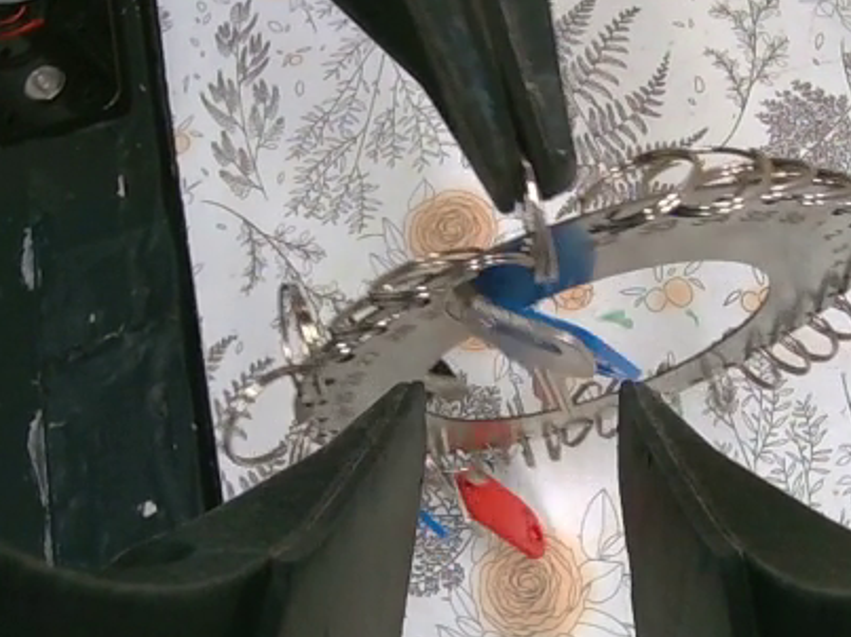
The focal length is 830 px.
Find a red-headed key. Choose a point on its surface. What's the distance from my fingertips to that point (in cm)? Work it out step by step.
Where the fingertips would meet: pixel (518, 400), depth ≈ 14.9 cm
Red-headed key: pixel (495, 507), depth ≈ 31.0 cm
Forward = object depth - fingertip depth = 31.0 - 14.9 = 16.1 cm
Right of the fingertips ≈ -1.0 cm
Down from the fingertips ≈ 6.1 cm
Distance = √(forward² + right² + down²) = √(16.1² + (-1.0)² + 6.1²) = 17.2 cm
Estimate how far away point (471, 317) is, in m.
0.15
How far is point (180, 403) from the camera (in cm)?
34.1
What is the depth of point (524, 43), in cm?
11.2
